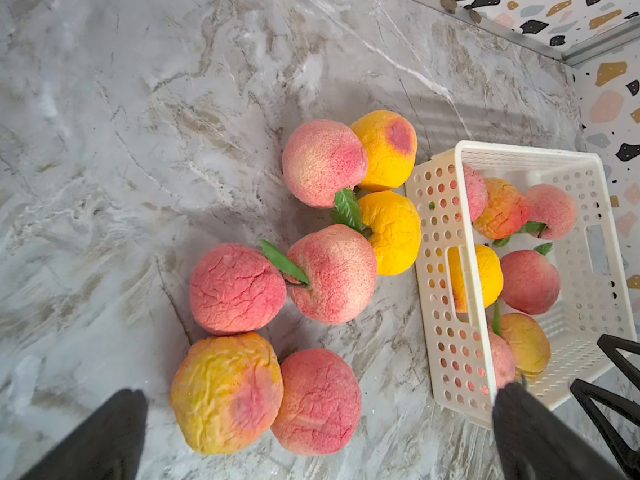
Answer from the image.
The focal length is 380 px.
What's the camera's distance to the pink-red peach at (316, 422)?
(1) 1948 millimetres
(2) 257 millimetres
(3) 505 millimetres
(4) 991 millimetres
2
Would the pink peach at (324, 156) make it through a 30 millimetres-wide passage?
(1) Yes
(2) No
2
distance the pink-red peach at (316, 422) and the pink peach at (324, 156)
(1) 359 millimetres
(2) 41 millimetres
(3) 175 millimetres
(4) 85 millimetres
3
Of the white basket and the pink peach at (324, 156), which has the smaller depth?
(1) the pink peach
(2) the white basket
1
